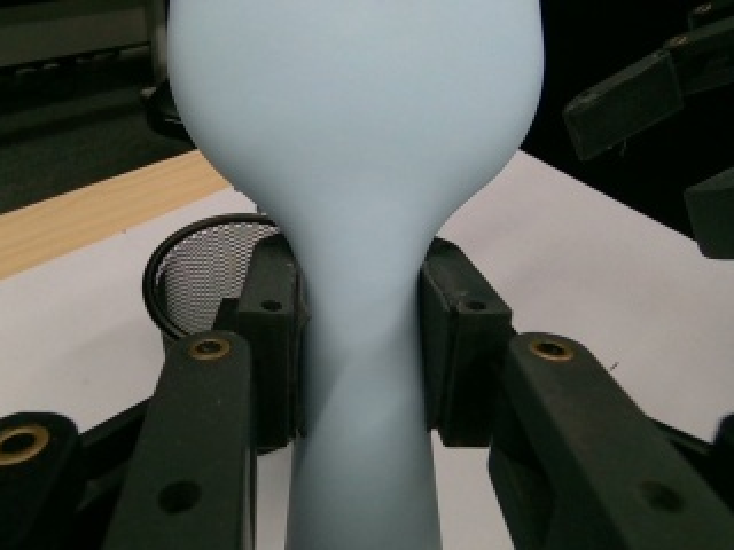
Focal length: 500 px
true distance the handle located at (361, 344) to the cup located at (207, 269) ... 17.7 cm
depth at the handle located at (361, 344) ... 9.4 cm
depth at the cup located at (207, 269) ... 25.0 cm
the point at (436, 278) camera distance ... 9.4 cm
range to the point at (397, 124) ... 8.8 cm
